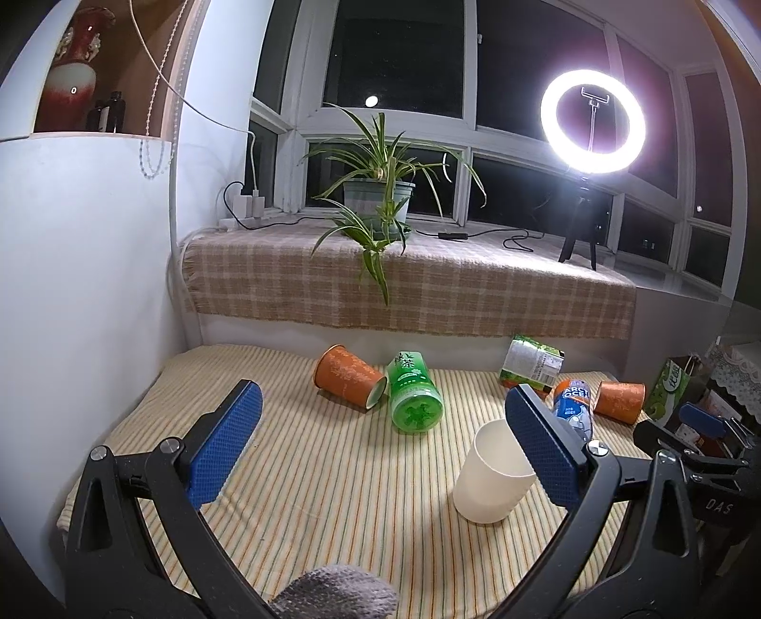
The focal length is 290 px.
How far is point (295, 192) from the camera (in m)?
1.093
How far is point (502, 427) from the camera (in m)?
0.250
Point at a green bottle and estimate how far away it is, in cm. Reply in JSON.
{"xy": [414, 395], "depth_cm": 33.2}
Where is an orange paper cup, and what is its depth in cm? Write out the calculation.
Pixel: (347, 381)
Edge pixels: (319, 359), (379, 400)
Apparent size = sqrt((379 - 319)^2 + (400 - 359)^2) = 73 px
Physical size: about 9.9 cm
Distance from the camera = focal length * physical size / apparent size = 290 * 9.9 / 73 = 39.3 cm
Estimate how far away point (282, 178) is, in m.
1.039
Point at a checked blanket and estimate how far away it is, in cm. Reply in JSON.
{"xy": [428, 291], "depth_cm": 46.8}
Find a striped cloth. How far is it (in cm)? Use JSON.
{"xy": [309, 486], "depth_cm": 26.0}
